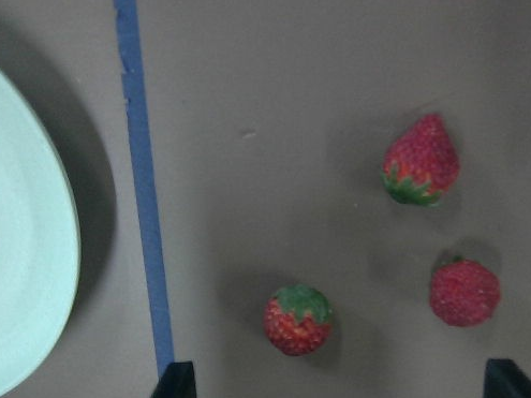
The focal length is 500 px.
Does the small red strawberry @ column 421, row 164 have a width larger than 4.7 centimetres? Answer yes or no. No.
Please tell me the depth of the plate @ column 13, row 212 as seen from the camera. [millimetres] 231 millimetres.
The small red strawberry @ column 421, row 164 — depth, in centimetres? 20.0 centimetres.
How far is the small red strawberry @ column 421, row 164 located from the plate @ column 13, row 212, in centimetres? 18.4 centimetres.
